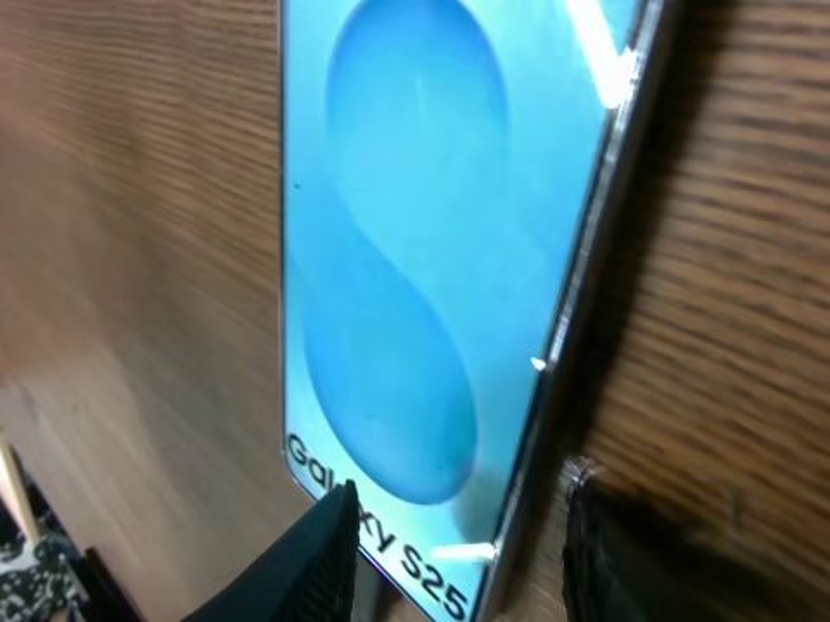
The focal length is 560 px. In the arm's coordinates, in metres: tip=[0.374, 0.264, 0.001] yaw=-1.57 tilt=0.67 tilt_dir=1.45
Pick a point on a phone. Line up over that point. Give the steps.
Phone: pixel (464, 104)
Spot straight below the gripper: (478, 502)
Error right in the picture ≈ -0.002 m
Error up in the picture ≈ 0.065 m
Picture right, in the arm's axes = (cos(yaw), sin(yaw)) = (cos(-1.57), sin(-1.57)) = (0.001, -1.000)
Picture up, in the arm's axes = (-sin(yaw), cos(yaw)) = (1.000, 0.001)
Move = error right × picture right + error up × picture up = -0.002 × (0.001, -1.000) + 0.065 × (1.000, 0.001) = (0.065, 0.002) m
Goal = tip + move = (0.374, 0.264) + (0.065, 0.002) = (0.439, 0.266) m
Length of the move = √(0.065² + 0.002²) = 0.065 m
Lined up before the move (within 0.02 m)? 0.065 ≥ 0.02, so no
